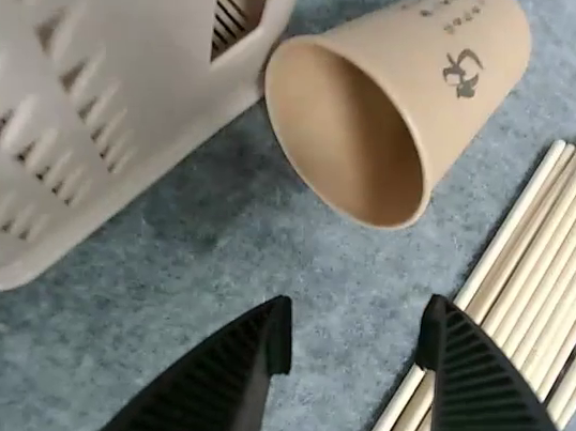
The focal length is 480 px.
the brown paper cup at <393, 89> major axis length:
10.2 cm
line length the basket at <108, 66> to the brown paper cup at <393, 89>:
7.7 cm
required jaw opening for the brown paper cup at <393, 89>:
6.2 cm
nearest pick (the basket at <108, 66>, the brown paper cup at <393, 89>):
the basket
